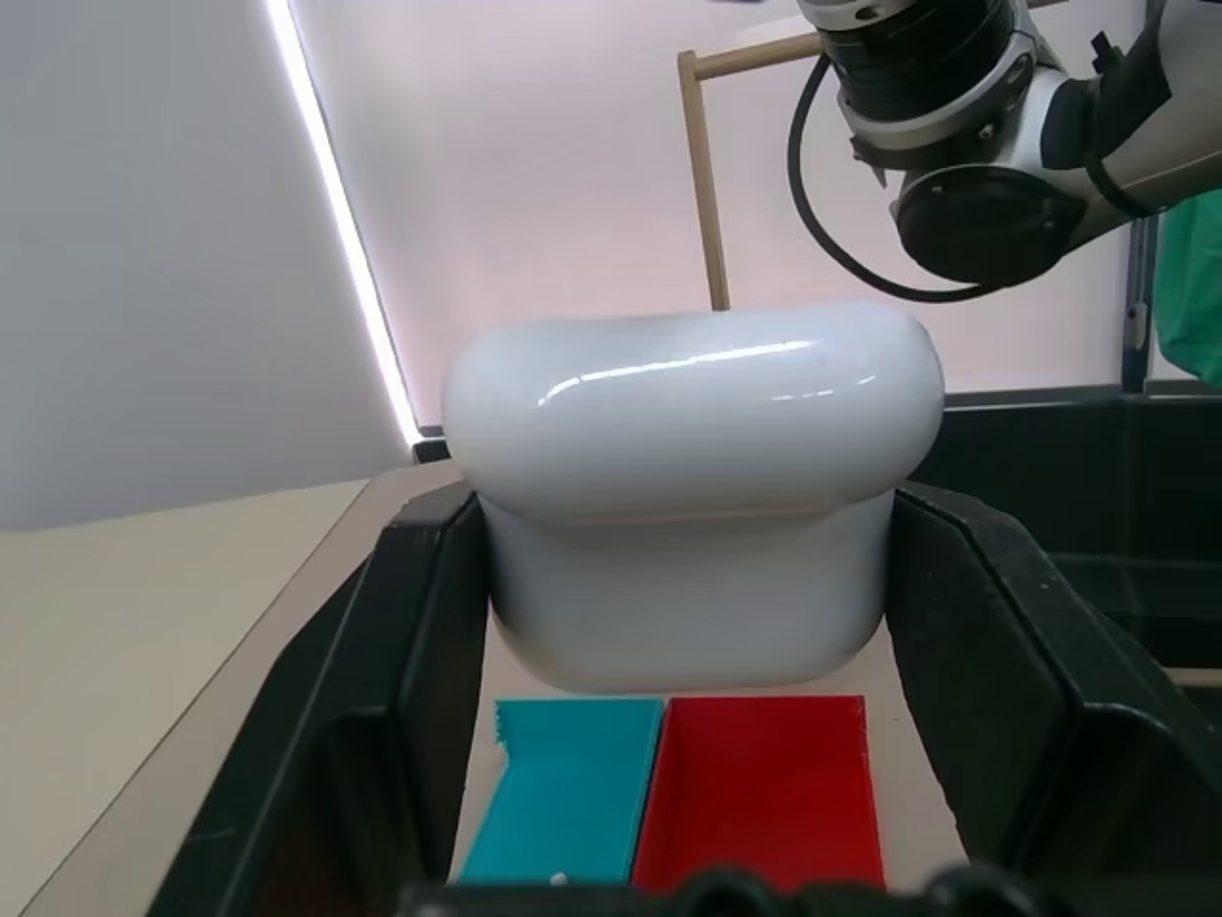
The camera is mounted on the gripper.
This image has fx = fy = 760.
More than 0.11 m wide: is that true of the case? Answer yes or no. Answer: No
